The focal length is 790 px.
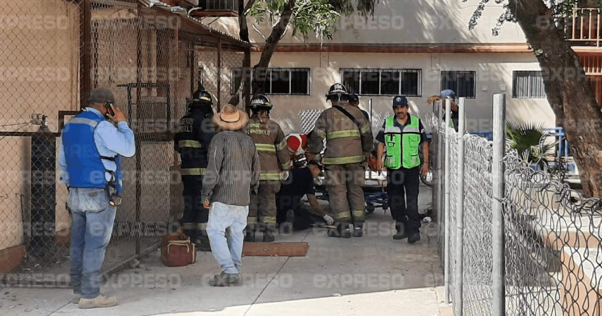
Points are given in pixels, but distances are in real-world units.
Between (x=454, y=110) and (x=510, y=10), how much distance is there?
3.00 metres

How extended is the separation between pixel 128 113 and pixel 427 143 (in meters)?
4.17

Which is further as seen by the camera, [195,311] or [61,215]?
[61,215]

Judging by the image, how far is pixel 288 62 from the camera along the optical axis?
2220cm

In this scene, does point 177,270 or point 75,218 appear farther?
point 177,270

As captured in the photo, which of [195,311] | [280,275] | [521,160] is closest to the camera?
[521,160]

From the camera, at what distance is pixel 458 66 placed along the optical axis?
2173cm

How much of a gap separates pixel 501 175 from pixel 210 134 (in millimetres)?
6724

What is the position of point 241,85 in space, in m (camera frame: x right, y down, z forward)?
(-1.08, -1.31, 14.25)

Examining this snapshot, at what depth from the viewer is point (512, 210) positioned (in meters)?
3.00

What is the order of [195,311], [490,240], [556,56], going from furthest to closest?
[556,56], [195,311], [490,240]

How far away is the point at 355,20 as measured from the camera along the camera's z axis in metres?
21.9

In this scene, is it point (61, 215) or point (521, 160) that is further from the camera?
point (61, 215)

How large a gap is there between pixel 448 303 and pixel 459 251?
1.63 m

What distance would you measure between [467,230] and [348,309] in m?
1.92

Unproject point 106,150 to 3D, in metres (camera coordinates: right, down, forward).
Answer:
(-1.66, -0.06, 6.73)

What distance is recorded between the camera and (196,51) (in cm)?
1334

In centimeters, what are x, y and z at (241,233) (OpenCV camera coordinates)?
(-59, 75, 781)

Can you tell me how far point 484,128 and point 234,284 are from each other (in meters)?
14.8

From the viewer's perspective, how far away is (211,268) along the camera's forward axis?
866 centimetres

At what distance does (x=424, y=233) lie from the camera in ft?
35.6

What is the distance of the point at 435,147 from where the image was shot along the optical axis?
31.7 feet

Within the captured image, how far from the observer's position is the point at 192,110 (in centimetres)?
973
